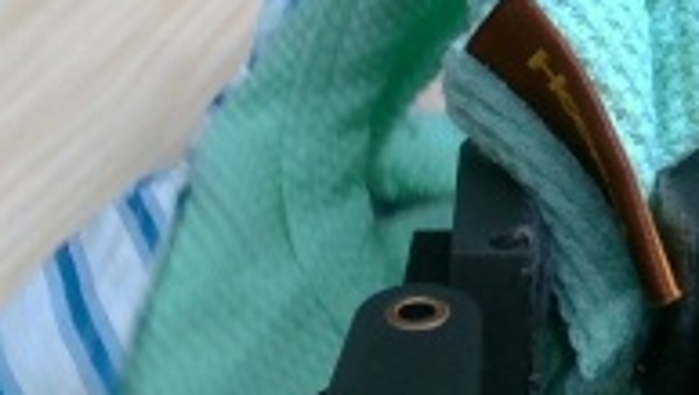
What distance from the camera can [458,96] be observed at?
0.092 m

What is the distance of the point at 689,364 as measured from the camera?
7.5 cm

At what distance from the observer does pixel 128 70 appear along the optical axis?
23.4 centimetres

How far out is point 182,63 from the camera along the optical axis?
0.238 metres

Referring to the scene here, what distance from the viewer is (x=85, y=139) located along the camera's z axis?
0.714 ft

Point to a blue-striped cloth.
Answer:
(77, 320)

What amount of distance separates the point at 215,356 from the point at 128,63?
0.366 ft

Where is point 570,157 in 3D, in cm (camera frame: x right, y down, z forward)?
(2.5, -0.4, 8.7)

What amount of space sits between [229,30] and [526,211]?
18.2cm

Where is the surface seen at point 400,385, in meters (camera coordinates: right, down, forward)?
(0.004, 0.015, 0.063)

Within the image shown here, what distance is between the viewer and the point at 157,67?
23.6 centimetres

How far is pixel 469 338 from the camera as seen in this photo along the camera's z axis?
6.7cm

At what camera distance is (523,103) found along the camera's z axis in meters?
0.089
